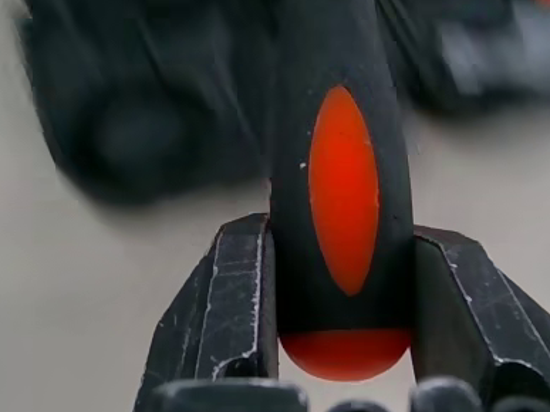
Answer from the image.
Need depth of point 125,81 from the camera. 0.232 m.
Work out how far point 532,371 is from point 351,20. 0.068 m.
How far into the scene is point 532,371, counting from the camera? 0.061 m.
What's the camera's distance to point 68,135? 0.216 m.
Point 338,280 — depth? 0.089 m.
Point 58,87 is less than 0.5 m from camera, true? Yes.
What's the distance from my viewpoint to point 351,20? 0.102 m.
